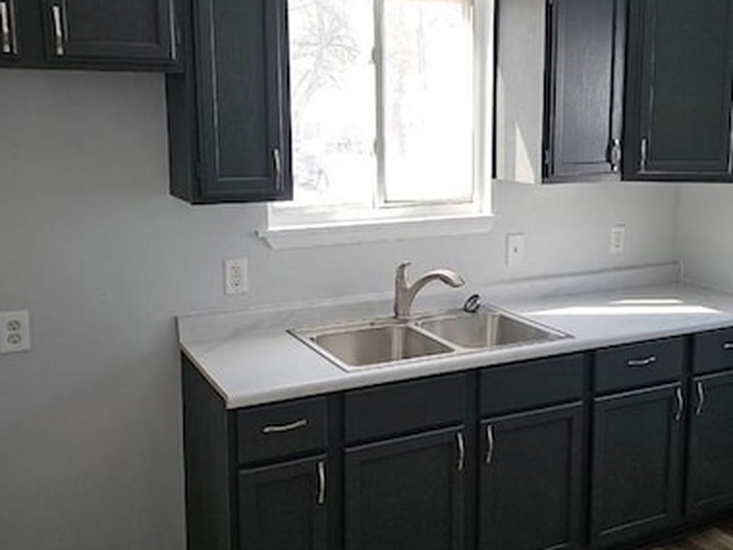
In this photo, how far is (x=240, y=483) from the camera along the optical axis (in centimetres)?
240

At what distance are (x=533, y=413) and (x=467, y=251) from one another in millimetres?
769

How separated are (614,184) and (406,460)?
166 centimetres

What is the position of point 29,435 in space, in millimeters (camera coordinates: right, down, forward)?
(-1014, 485, 2748)

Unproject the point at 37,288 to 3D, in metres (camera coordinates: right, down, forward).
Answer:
(-0.97, 0.04, 2.69)

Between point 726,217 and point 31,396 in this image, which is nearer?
point 31,396

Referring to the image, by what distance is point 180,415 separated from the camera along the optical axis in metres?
2.92

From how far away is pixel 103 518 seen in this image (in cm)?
288

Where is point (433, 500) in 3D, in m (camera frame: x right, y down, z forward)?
(0.21, 0.69, 2.66)

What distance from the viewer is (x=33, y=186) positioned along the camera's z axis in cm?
264

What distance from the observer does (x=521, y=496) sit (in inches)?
111

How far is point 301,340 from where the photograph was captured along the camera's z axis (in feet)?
9.39

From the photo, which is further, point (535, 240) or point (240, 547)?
point (535, 240)

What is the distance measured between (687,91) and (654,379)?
1058 millimetres

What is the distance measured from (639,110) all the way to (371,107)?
3.29ft

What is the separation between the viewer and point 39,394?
8.99 ft

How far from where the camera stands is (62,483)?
2809 mm

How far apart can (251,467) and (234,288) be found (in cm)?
73

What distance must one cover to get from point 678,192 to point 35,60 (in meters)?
2.65

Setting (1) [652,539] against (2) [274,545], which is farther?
(1) [652,539]

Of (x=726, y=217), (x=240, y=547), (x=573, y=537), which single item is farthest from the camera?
(x=726, y=217)

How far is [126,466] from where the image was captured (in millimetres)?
2881

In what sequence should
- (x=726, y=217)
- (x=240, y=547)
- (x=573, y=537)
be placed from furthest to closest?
(x=726, y=217), (x=573, y=537), (x=240, y=547)
